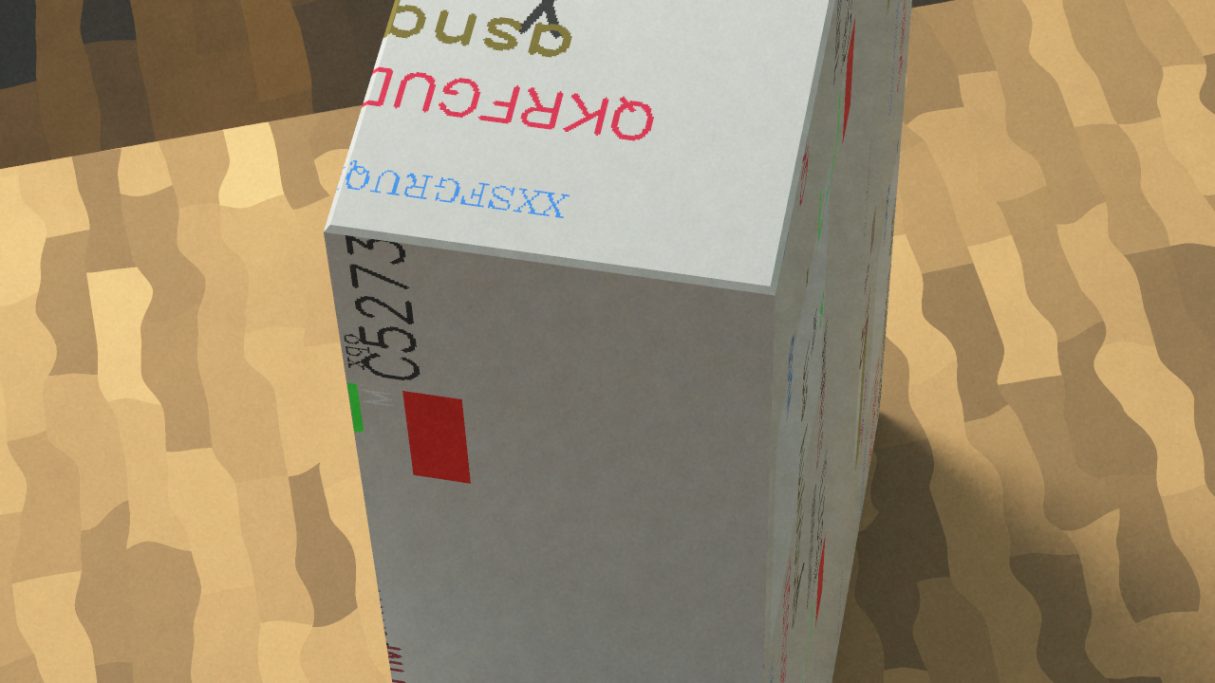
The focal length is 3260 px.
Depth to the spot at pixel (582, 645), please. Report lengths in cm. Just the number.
50.9
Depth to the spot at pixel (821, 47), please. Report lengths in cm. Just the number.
45.0
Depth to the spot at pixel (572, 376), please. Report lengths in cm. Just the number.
45.0
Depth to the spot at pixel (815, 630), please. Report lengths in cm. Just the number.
63.5
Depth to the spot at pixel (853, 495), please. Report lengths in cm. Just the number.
70.8
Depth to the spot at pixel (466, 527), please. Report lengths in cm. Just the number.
48.8
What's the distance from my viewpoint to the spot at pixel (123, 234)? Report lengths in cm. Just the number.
81.0
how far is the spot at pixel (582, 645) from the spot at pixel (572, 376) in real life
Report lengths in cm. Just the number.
7.3
